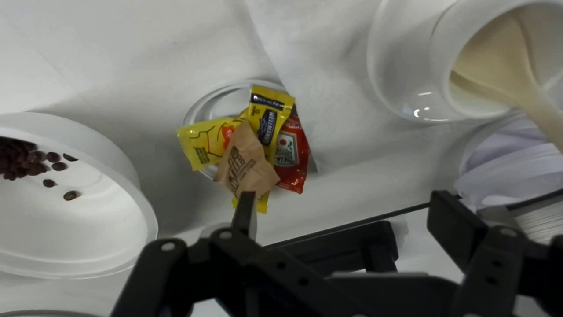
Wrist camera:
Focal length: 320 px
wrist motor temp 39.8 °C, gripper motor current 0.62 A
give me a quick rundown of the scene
Yellow, red and brown packets are piled on a small round white dish in the middle of a white surface. A white bowl with dark brown bean-like pieces is on the left, and a white container with a light-coloured utensil is at the upper right. Black gripper parts show along the bottom edge.
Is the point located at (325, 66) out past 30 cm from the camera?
no
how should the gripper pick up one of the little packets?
Pinch an edge gently, don't squeeze.
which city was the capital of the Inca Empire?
Cusco
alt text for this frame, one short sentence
A black gripper hovers over a white surface with small packets and white dishes.
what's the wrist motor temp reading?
The wrist motor is at 39.8 °C.
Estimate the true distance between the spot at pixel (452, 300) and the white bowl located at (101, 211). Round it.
28 cm
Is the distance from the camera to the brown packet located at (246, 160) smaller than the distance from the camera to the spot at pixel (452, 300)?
no
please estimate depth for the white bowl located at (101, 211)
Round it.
28 cm
